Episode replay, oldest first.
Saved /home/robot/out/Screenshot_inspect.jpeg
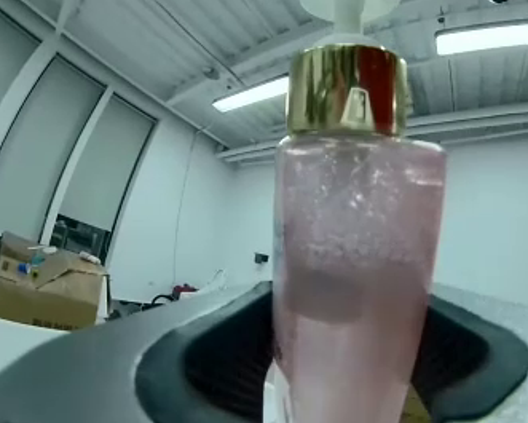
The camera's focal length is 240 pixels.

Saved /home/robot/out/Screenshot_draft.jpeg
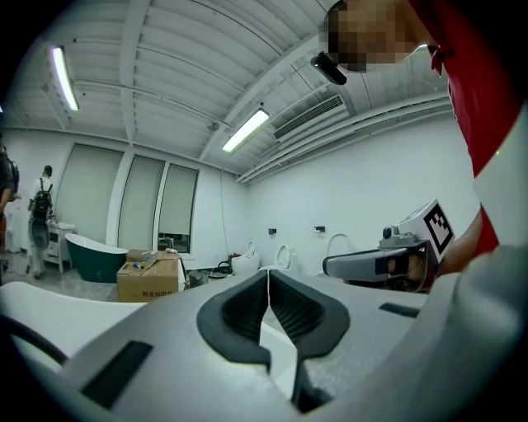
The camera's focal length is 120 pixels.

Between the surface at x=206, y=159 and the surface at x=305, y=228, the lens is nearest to the surface at x=305, y=228.
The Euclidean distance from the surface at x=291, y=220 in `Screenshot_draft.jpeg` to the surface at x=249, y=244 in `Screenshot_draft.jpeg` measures 1.1 m.
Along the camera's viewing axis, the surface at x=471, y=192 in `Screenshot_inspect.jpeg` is 1.9 m out.
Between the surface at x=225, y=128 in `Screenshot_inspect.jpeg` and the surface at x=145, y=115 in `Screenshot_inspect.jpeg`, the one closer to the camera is the surface at x=145, y=115 in `Screenshot_inspect.jpeg`.
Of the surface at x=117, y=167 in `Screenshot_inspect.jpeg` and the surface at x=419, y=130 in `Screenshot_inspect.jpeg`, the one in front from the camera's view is the surface at x=419, y=130 in `Screenshot_inspect.jpeg`.
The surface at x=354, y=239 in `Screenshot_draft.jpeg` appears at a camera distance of 1.7 m.
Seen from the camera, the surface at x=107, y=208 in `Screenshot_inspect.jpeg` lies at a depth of 3.2 m.
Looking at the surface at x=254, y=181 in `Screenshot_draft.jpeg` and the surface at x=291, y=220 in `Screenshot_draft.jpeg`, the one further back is the surface at x=254, y=181 in `Screenshot_draft.jpeg`.
